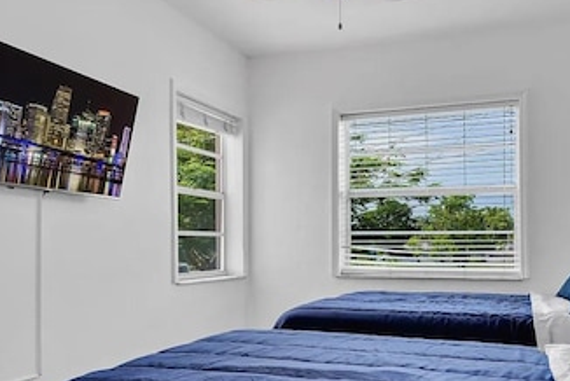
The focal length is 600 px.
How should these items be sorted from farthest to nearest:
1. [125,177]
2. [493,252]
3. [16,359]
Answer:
[493,252], [125,177], [16,359]

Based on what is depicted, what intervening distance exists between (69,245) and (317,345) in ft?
5.82

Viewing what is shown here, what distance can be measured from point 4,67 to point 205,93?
6.69ft

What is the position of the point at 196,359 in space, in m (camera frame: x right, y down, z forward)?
(-0.27, 0.53, 1.84)

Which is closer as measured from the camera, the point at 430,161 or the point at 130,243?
the point at 130,243

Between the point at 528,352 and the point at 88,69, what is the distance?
108 inches

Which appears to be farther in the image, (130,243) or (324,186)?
(324,186)

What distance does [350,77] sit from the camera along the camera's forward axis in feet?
16.2

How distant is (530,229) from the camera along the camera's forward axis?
170 inches

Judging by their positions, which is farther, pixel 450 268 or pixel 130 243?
pixel 450 268

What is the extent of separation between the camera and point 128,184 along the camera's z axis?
3.76 meters

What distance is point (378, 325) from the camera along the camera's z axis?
116 inches

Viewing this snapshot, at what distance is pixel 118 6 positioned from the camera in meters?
3.73

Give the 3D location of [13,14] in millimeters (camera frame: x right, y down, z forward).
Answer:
(-1289, -828, 3010)

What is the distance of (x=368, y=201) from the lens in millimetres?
4927

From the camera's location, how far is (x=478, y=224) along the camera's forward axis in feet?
14.9

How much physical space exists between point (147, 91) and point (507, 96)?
2601 mm

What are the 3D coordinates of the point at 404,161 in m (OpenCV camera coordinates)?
(0.98, -0.23, 4.83)

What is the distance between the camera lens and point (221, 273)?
4.91 m

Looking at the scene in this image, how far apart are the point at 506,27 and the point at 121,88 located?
2784mm

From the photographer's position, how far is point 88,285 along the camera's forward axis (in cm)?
338

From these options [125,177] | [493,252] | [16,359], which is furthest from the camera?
[493,252]

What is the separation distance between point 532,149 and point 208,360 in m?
3.40
